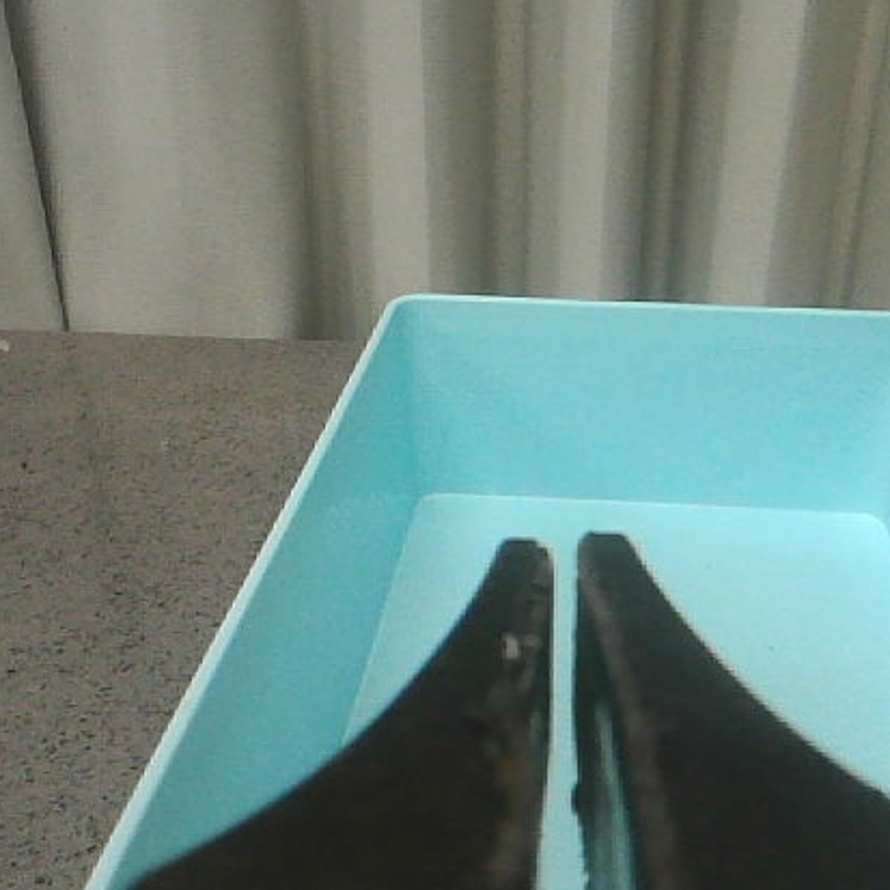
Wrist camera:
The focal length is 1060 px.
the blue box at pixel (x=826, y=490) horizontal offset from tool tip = 13 centimeters to the right.
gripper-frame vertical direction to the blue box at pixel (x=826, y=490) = Down.
